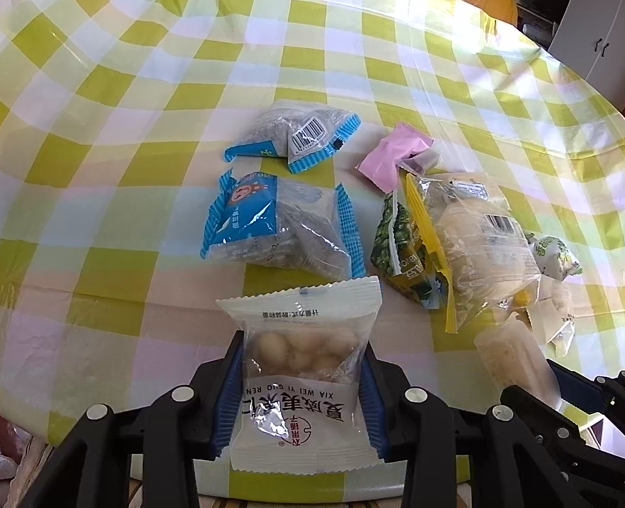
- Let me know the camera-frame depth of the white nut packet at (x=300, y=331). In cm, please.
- Around 10.7 centimetres.
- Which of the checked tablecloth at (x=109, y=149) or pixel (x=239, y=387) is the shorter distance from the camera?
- Pixel (x=239, y=387).
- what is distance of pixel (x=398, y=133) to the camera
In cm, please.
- Around 22.6 centimetres.
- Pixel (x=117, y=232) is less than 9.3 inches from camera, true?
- Yes.
